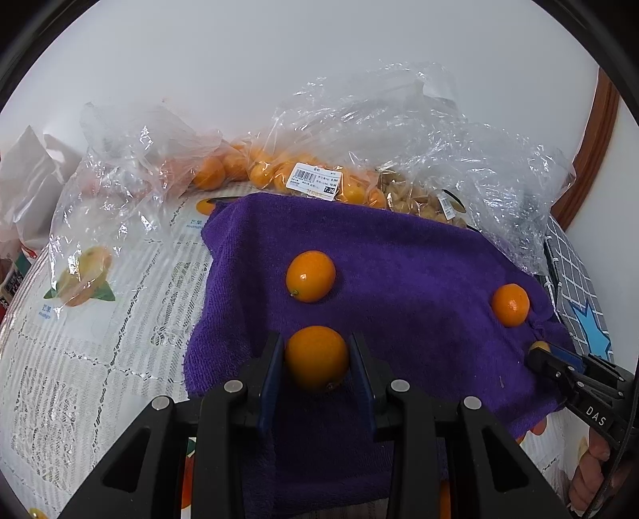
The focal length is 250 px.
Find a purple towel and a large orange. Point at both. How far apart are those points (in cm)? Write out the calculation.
Purple towel: pixel (415, 283), depth ≈ 20.4 cm
Large orange: pixel (316, 353), depth ≈ 10.4 cm
Difference in the image plane ≈ 9.2 cm
Depth difference = 20.4 - 10.4 = 10.0 cm
Distance = √(difference in the image plane² + depth difference²) = √(9.2² + 10.0²) = 13.6 cm
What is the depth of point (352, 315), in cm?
16.8
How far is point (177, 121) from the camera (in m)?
0.192
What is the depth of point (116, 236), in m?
0.172
